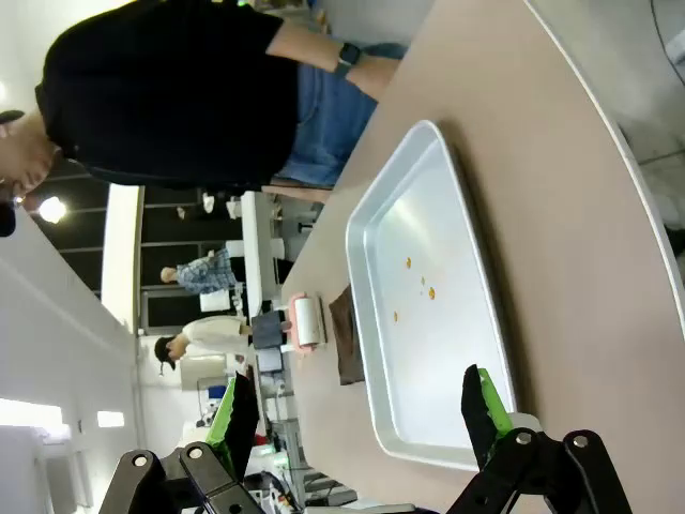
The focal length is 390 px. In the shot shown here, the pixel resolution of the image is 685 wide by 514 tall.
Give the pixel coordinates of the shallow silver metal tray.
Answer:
[460, 363]

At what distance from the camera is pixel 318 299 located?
2.875 ft

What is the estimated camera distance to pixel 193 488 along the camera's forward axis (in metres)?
0.09

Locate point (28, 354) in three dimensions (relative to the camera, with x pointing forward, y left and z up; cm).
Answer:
(204.3, 219.4, -63.3)

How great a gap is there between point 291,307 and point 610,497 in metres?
0.84

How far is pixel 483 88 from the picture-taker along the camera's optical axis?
326mm

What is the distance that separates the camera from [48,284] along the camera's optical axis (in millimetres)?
2528

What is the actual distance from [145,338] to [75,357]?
1974 mm

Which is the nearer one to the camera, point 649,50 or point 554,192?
point 554,192

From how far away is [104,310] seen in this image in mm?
3841

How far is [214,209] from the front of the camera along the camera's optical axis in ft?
16.82

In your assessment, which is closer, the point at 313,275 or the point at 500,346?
the point at 500,346

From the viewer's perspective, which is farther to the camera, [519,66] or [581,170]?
[519,66]

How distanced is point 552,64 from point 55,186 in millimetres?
5741

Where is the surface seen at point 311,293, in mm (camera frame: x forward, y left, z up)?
(950, 75, -73)

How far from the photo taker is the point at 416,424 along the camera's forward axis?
0.47m

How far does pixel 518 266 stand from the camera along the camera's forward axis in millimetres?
302

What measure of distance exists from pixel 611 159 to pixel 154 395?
5573 mm
